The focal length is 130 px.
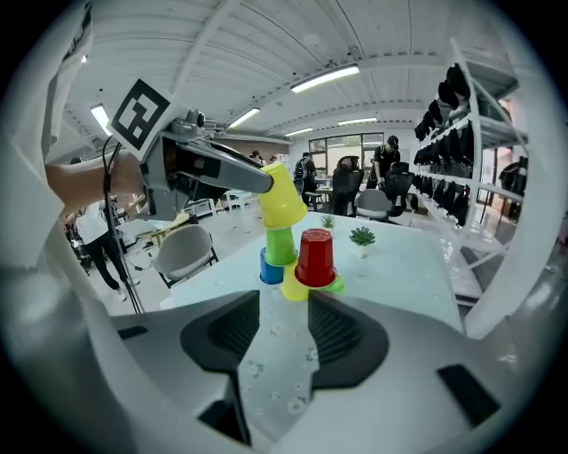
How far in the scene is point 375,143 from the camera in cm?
403.3

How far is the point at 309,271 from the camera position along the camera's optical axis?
19.4 centimetres

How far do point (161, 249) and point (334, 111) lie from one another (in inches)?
191.63

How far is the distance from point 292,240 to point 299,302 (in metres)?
0.132

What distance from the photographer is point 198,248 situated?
0.831 metres

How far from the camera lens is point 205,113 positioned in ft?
8.381

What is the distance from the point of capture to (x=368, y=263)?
33.1cm

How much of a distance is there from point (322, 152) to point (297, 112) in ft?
7.000

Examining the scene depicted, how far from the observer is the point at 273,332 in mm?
199

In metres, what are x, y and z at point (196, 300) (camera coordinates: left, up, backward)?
(0.210, -0.183, -0.265)

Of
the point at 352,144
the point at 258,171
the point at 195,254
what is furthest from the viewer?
the point at 352,144

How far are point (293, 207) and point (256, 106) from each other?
3782 millimetres

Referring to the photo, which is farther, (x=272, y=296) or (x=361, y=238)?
(x=361, y=238)

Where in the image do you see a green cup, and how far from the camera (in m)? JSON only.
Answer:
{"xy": [280, 246], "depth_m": 0.245}

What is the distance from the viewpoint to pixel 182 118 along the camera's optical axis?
105 mm

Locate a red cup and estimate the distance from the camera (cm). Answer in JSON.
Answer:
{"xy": [314, 257], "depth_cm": 18.6}

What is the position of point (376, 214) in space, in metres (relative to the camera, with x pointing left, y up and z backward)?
(-1.209, 0.140, -1.528)

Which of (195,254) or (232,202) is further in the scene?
(232,202)

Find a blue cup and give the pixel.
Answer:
(267,268)

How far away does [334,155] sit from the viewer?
4.911 metres
